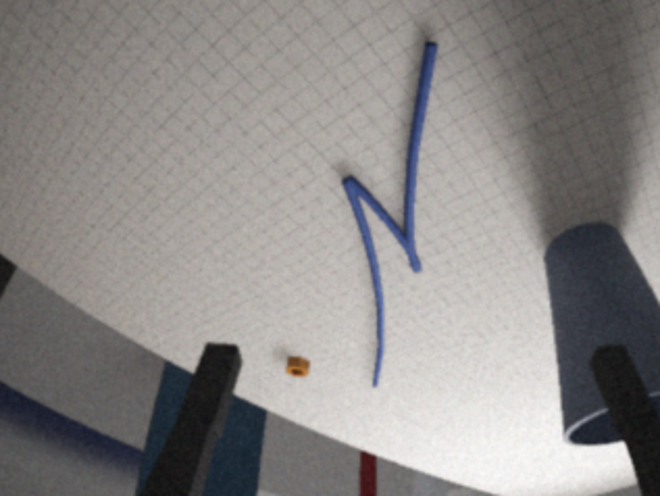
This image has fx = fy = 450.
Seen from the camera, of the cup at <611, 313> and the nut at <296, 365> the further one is the nut.
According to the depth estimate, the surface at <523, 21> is 15.1 cm from the camera.
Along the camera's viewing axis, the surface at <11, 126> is 21.1 cm out.
